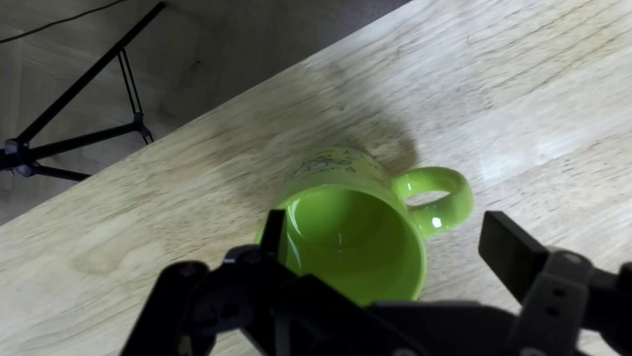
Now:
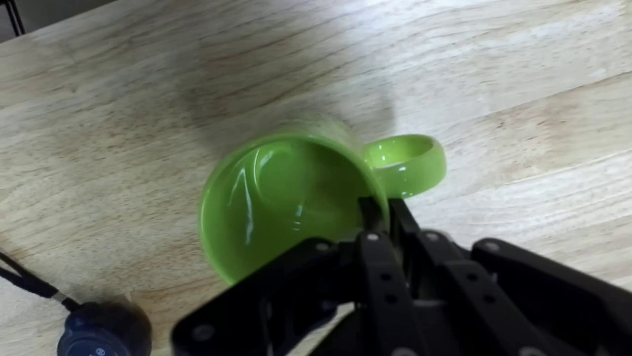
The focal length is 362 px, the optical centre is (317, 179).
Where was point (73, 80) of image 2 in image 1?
[341, 98]
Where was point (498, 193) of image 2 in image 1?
out of view
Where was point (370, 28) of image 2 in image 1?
out of view
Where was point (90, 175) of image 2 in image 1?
hidden
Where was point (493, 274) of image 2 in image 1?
on the gripper
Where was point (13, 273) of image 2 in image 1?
hidden
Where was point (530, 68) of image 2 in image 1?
out of view
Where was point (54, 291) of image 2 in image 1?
hidden
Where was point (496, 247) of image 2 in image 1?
on the gripper
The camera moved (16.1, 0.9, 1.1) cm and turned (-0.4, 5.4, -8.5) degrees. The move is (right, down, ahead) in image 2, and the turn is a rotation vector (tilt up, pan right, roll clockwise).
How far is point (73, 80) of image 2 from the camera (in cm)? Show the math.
Match in image 1: (341, 98)
Lens distortion: small
Corrected for the turn = (341, 98) rotated by (0.4, -5.4, 8.5) degrees = (319, 98)
Shift in x = 319 - 73 = 246 px
Pixels from centre = 319 - 317 = 2 px
Depth = (focal length * move right - pixels from centre * move ahead) / shift = (362 * 16.1 - 2 * 1.1) / 246 = (5828.2 - 2.2) / 246 = 5826 / 246 = 23.7 cm
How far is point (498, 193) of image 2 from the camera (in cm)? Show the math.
Match in image 1: out of view, so can't triangulate
Depth by eye ≈ 25.9 cm
